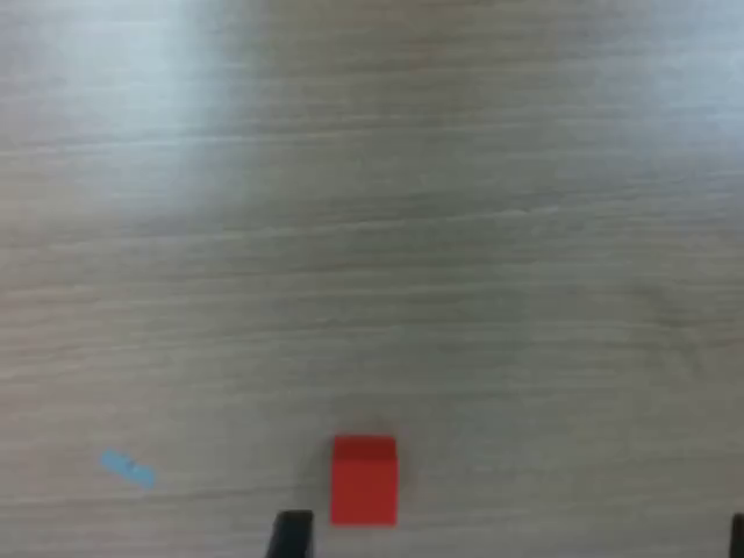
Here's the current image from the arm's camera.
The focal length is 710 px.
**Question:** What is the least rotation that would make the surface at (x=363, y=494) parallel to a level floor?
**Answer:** 3°

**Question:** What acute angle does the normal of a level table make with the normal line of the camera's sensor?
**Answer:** 8°

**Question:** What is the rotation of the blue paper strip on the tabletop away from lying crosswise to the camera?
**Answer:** 32°

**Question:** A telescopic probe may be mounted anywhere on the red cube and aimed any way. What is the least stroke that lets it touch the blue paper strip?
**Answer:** 7.4 cm

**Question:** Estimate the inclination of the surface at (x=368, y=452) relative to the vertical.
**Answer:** 0°

